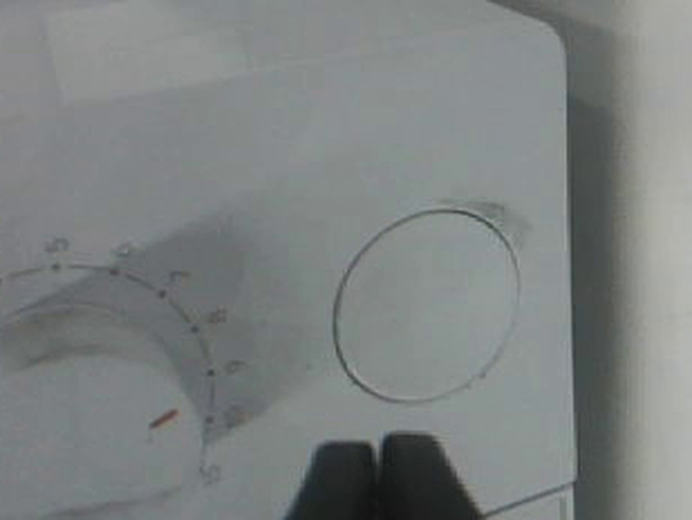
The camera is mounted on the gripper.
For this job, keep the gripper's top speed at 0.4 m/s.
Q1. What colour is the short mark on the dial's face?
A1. Red or reddish-orange

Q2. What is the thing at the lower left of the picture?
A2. It is a round white dial with a scale curving around it.

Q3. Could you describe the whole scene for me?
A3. The camera looks closely at a pale appliance-like panel with a rounded corner. A dial with a numbered scale sits on the left and a flat circular outline is on the right, with some smudges nearby. Two dark gripper fingers reach in from the bottom edge.

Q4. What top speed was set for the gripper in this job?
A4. 0.4 m/s

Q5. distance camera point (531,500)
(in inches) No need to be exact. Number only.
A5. 8

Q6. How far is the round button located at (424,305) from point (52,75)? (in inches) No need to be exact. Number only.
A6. 3

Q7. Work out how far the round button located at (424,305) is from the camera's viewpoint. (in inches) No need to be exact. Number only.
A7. 7

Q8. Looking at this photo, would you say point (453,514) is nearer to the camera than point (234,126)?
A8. yes

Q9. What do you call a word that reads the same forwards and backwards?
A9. It is called a palindrome.

